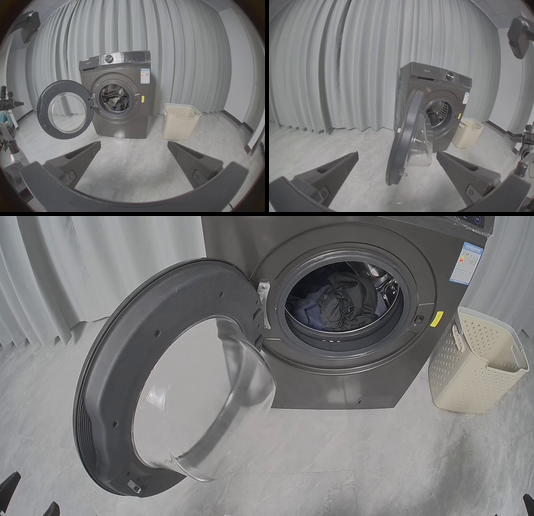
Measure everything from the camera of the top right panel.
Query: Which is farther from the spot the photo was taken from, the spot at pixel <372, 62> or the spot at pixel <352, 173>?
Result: the spot at pixel <372, 62>
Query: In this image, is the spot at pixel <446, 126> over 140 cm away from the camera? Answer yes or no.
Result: no
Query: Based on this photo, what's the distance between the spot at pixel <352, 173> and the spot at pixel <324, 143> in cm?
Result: 55.0 cm
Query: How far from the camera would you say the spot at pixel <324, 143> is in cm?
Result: 69.1 cm
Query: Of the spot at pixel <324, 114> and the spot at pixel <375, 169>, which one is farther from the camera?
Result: the spot at pixel <324, 114>
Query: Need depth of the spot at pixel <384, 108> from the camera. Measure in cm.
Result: 107.1 cm
